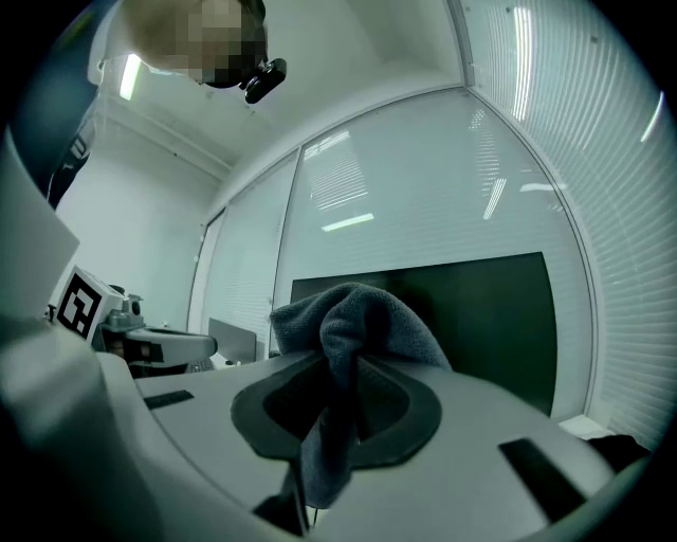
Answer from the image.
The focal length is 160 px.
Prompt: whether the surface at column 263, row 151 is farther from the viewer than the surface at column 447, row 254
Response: Yes.

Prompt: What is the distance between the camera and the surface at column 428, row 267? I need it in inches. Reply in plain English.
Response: The surface at column 428, row 267 has a depth from the camera of 11.7 in.

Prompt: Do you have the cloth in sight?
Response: Yes.

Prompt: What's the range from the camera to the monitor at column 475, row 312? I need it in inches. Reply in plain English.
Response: The scene depth at the monitor at column 475, row 312 is 9.1 in.

